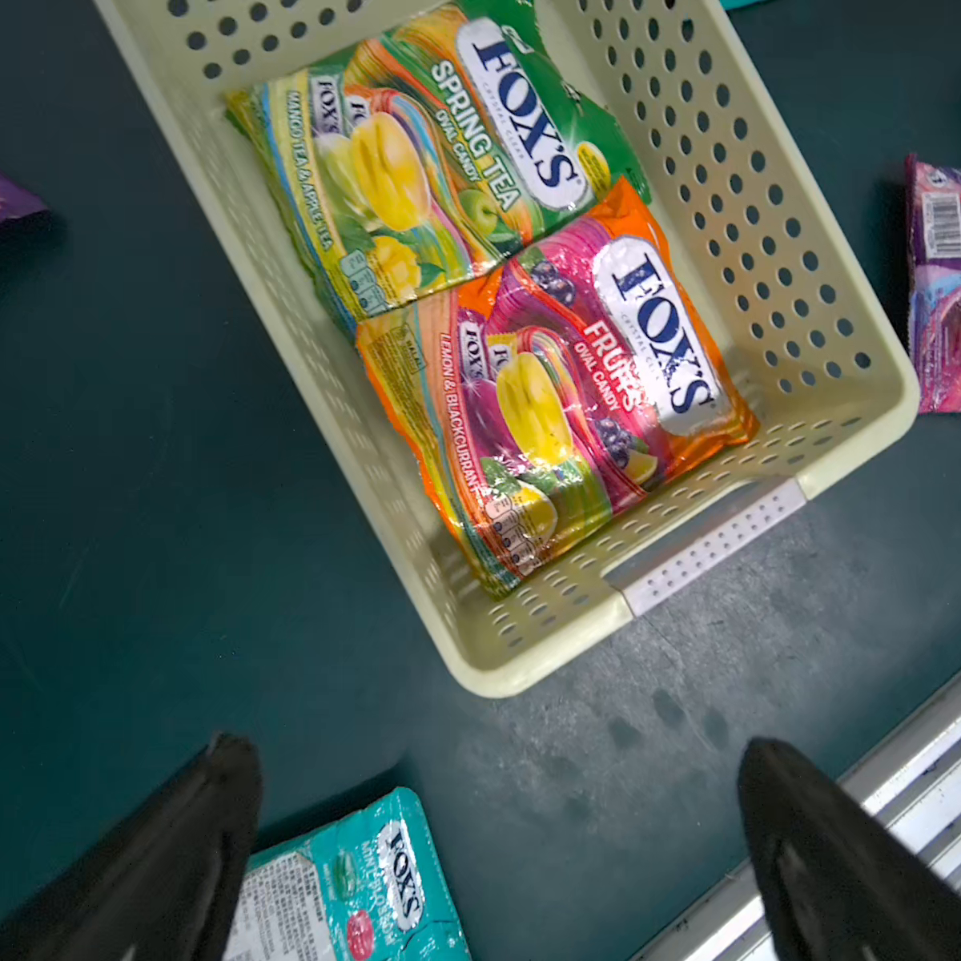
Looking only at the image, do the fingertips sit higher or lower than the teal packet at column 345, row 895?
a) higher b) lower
a

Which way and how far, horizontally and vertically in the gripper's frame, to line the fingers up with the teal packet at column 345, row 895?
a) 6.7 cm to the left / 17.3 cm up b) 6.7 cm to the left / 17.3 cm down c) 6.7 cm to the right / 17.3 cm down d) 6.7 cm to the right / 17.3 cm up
b

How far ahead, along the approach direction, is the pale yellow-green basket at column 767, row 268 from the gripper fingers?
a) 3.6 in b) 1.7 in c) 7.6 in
c

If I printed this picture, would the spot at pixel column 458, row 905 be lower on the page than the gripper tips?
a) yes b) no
a

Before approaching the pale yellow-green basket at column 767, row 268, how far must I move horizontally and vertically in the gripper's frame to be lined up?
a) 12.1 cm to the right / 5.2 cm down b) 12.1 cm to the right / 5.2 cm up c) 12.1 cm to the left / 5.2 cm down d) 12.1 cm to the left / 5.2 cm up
b

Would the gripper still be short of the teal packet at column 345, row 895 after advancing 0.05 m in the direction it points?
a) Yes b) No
a

